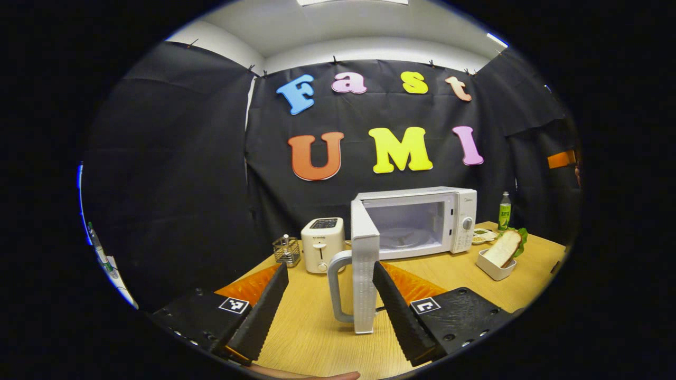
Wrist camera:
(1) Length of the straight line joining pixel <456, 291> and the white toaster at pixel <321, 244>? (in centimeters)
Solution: Around 41.6 centimeters
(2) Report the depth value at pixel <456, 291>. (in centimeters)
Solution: Around 6.5 centimeters
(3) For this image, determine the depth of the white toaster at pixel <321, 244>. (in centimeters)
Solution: Around 45.2 centimeters
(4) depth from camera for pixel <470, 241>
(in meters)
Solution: Around 0.424 meters
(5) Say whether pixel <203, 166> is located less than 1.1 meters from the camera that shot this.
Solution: Yes
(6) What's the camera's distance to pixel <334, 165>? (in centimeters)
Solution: Around 91.8 centimeters
